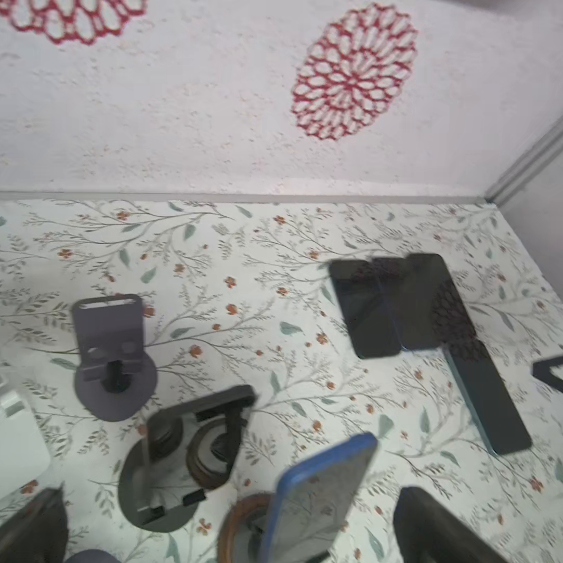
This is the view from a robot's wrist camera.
Distance from the claw tips to the blue phone at (319, 484) is estimated at 11.5cm.
To bring the tool in line with the phone stand at (115, 373), nudge it left.
